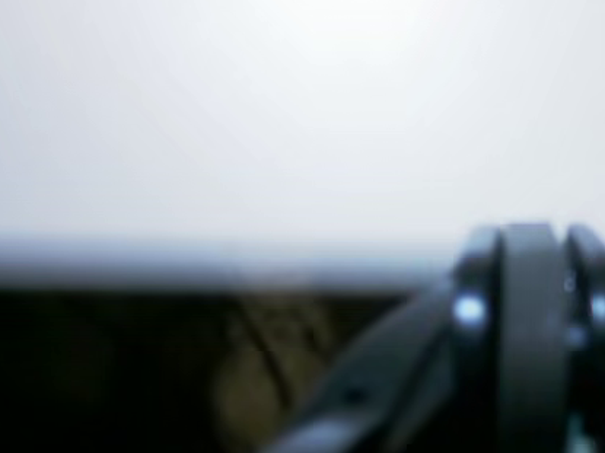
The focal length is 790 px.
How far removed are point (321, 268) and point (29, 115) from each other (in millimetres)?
83

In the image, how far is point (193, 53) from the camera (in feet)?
0.739

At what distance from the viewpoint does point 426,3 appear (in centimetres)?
21.7

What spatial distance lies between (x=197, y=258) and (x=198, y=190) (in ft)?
0.058

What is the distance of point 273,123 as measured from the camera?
21.8 centimetres

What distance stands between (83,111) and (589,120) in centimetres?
13.0

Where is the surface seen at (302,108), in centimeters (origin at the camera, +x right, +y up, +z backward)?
(0.1, 3.0, -21.7)

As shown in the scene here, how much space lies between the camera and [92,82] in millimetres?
228

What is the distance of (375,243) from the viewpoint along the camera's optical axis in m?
0.208

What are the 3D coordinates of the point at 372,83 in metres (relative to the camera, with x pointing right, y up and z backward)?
(0.019, 0.037, -0.216)

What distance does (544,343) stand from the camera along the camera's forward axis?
94 millimetres

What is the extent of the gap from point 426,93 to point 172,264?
0.256ft

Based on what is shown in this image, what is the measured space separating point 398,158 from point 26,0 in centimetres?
10.3

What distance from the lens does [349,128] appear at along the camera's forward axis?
0.704ft

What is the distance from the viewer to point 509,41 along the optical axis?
21.1 centimetres

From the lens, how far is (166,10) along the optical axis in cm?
22.9

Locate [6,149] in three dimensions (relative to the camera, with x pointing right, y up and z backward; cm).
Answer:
(-7.1, 1.8, -22.9)

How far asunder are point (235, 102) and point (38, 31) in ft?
0.173
